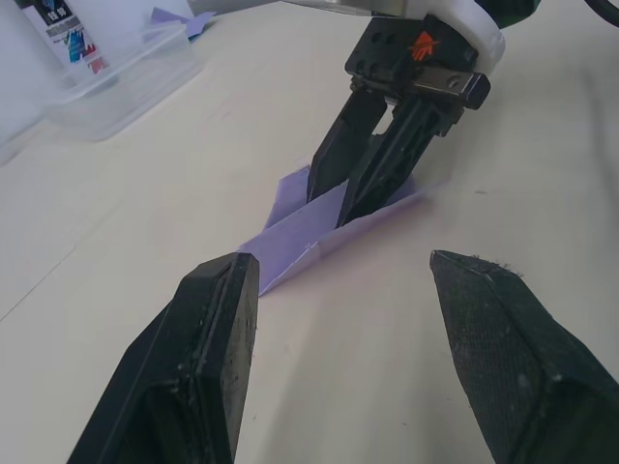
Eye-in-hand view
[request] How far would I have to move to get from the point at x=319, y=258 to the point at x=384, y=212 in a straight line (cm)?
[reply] It's about 4.4 cm.
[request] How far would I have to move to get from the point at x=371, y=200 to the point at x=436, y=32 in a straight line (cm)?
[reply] It's about 8.1 cm.
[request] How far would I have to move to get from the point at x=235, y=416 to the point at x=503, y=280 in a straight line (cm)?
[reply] It's about 5.6 cm.
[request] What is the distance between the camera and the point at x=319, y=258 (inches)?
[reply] That's 8.5 in.
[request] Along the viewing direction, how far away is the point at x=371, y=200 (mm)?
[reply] 192 mm, roughly.
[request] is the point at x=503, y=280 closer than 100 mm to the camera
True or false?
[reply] True.
